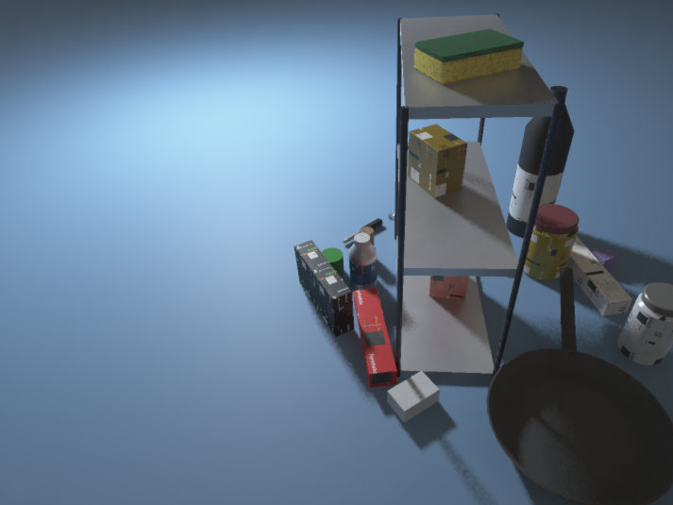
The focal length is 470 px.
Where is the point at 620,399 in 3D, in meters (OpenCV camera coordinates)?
(0.418, 0.216, 0.692)

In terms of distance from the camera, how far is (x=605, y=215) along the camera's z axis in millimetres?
1063

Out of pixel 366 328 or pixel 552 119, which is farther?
pixel 366 328

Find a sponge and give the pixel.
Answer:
[467,56]

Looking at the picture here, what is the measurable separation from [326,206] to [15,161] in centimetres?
103.4

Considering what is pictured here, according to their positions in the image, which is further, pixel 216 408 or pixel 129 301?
pixel 129 301

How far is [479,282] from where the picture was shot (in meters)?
0.922

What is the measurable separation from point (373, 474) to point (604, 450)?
1.045ft

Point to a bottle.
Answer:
(362, 262)

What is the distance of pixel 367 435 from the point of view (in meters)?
0.690

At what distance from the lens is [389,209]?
1139 mm

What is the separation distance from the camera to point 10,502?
0.649 meters

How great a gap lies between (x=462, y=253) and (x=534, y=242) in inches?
12.17

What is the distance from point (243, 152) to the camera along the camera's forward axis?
1423 mm

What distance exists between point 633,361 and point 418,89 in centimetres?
57.0

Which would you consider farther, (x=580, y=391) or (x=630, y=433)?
(x=580, y=391)

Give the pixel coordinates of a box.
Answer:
[375, 339]

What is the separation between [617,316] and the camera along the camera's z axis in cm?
83.2

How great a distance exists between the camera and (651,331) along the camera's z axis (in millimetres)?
704

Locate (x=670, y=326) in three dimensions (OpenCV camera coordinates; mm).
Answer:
(487, 107, 685)
